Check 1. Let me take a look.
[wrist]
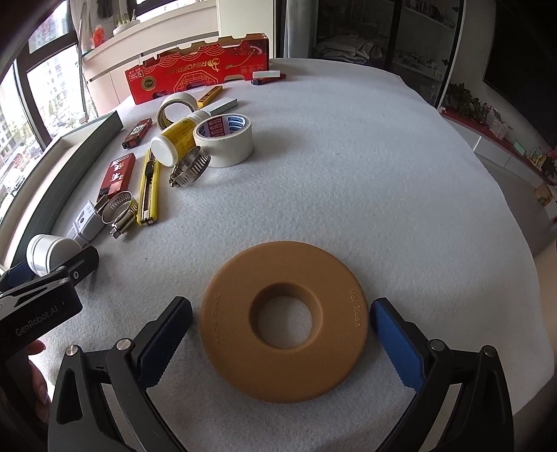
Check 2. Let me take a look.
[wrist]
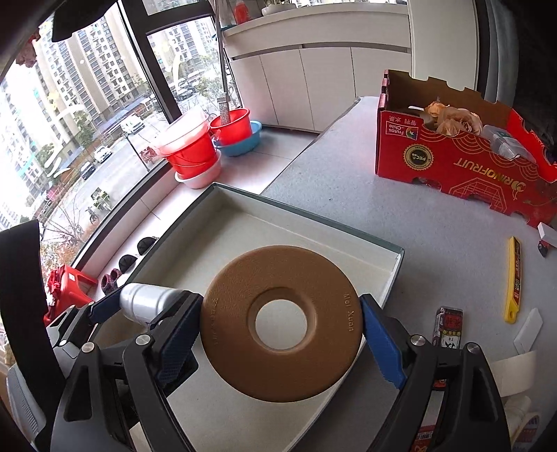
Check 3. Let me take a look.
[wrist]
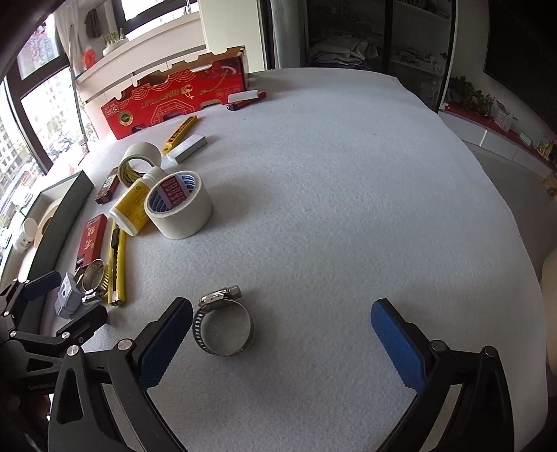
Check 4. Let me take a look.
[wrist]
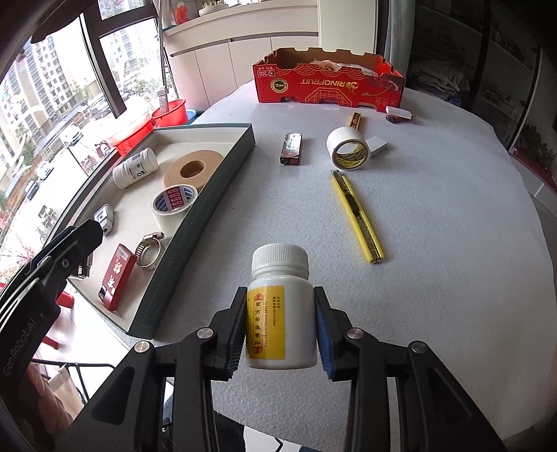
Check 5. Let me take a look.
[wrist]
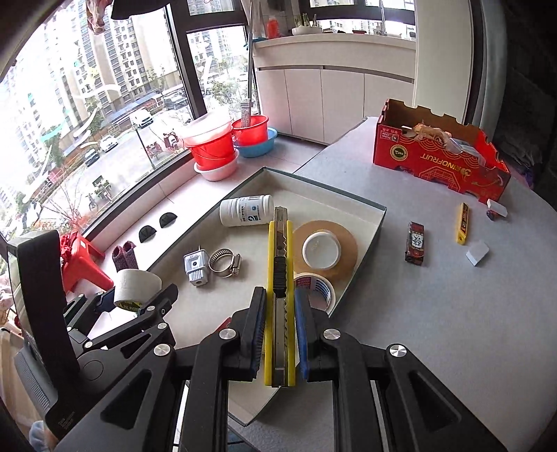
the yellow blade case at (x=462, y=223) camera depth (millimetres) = 248
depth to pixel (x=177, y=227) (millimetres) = 840
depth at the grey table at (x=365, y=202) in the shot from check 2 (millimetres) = 213
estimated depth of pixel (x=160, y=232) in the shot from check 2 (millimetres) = 1086
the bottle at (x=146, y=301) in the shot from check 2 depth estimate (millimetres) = 139
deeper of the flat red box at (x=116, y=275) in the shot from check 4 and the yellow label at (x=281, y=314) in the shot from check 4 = flat red box
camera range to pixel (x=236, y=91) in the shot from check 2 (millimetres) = 1294
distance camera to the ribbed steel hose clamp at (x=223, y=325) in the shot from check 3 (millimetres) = 121
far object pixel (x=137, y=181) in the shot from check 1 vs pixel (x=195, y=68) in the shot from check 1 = pixel (x=195, y=68) in the shot from check 1
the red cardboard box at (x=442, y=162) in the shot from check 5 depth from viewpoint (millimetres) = 285
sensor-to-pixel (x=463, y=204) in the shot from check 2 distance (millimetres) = 181
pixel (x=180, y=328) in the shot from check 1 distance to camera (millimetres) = 92
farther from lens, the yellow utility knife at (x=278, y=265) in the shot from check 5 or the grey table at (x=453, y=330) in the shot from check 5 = grey table
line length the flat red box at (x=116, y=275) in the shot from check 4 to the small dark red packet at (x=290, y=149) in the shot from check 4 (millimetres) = 254
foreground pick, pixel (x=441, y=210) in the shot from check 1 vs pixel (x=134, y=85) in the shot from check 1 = pixel (x=441, y=210) in the shot from check 1
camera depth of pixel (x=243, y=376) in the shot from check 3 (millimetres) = 103
